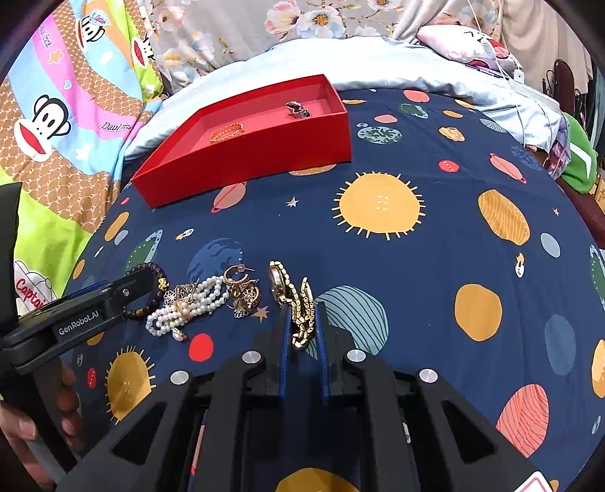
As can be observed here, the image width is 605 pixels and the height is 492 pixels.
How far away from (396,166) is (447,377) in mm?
175

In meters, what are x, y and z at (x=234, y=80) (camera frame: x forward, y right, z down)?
(0.556, -0.216, -0.543)

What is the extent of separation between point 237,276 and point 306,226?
0.061 m

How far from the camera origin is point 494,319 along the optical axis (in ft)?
0.322

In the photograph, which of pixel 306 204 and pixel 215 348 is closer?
pixel 215 348

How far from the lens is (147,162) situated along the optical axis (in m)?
0.231

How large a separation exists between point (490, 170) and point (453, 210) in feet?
0.301

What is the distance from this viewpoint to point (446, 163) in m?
0.183

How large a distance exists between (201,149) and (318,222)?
0.130 meters

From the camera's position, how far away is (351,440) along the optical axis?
0.084 metres

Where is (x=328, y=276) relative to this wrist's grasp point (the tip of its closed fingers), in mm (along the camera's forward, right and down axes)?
(13, 14, -24)

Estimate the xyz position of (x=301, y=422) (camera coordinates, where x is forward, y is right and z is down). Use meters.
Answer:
(0.095, -0.001, 0.083)

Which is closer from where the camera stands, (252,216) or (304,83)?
(252,216)

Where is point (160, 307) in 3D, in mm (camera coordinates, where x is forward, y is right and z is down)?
(157, -114, 41)

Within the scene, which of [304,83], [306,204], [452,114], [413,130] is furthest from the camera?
[304,83]

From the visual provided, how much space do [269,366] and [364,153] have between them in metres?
0.209

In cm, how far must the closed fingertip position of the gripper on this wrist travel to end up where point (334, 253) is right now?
4.7

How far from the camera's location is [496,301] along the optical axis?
104 millimetres

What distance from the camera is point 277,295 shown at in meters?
0.127

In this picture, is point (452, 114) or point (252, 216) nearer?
point (252, 216)

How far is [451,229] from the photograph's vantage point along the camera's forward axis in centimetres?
14.1

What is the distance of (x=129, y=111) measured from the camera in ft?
1.567

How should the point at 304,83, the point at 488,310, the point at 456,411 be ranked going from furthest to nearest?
the point at 304,83 → the point at 488,310 → the point at 456,411

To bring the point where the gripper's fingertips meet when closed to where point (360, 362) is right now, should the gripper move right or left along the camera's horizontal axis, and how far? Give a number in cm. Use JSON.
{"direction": "right", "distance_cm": 1.8}

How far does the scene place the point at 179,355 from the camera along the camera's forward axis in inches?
5.06

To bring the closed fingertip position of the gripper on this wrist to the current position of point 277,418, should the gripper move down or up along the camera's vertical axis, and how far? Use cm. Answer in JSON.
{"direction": "down", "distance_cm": 4.7}

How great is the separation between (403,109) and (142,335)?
1.341ft
